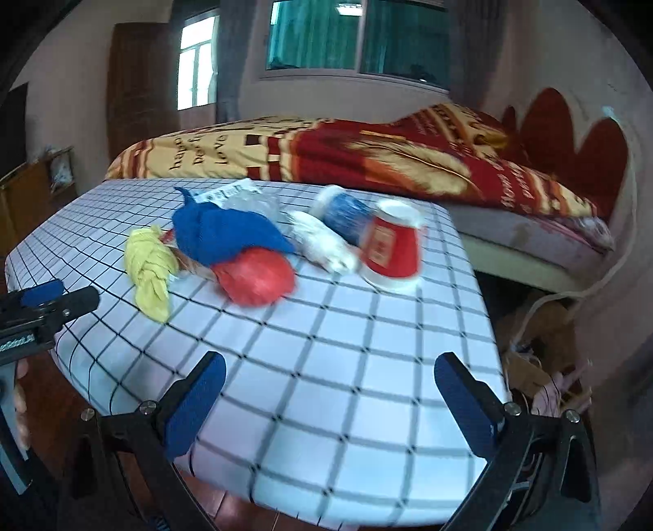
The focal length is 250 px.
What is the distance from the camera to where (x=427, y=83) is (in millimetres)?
1417

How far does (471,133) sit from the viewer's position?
0.990 metres

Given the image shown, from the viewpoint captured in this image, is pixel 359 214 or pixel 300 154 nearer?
pixel 359 214

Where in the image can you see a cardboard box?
(542,326)

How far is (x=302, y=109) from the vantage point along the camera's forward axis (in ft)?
5.508

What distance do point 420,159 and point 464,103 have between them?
5.076 feet

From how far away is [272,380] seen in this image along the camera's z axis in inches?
6.71

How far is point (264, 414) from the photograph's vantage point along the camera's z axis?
0.148 metres

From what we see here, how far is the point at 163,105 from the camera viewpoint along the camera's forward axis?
1683mm

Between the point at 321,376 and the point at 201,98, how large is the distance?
3.036 meters

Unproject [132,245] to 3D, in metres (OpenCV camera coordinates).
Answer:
(-0.221, -0.040, 0.215)

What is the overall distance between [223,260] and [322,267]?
0.120 m

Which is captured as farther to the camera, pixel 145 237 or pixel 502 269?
pixel 502 269

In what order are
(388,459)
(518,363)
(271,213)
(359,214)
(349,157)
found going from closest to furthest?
(388,459), (359,214), (271,213), (349,157), (518,363)

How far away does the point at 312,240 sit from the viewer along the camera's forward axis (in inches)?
10.65

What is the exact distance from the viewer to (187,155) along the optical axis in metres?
0.594

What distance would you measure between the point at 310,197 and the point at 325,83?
176.8cm

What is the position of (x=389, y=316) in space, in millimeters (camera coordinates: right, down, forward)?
(57, 33, 230)

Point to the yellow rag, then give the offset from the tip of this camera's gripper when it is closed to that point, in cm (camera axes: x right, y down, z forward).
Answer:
[149, 265], offset (-19.2, -5.3, 8.7)
